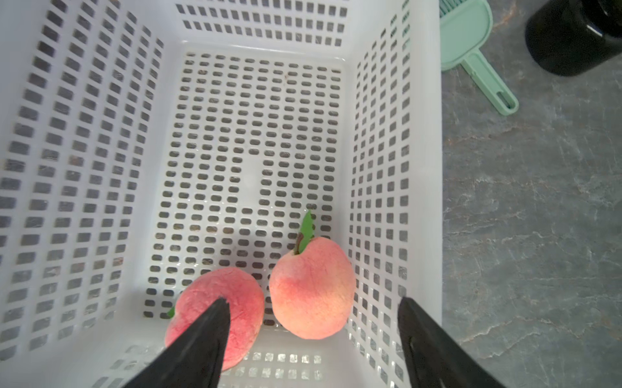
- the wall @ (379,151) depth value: 6.8 inches
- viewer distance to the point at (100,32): 6.7 inches
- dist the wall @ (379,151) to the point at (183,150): 7.6 inches
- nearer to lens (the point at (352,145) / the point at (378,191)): The point at (378,191)
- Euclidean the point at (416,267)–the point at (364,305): 3.1 inches
